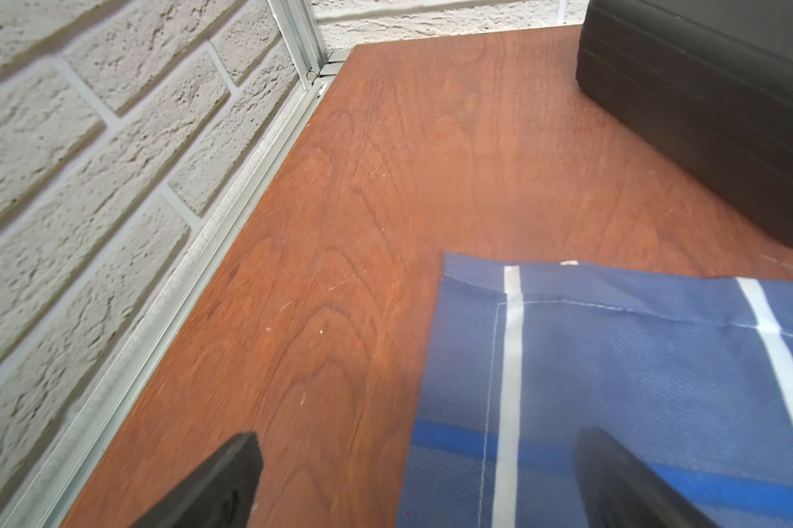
Question: What side-to-side motion aligns the claw with the blue fabric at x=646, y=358?
Answer: 3.9 inches to the right

Question: Calculate the end-effector-frame translation, excluding approach, that aligns the gripper with the black plastic case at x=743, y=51.
Answer: 5.9 inches to the right / 3.6 inches up

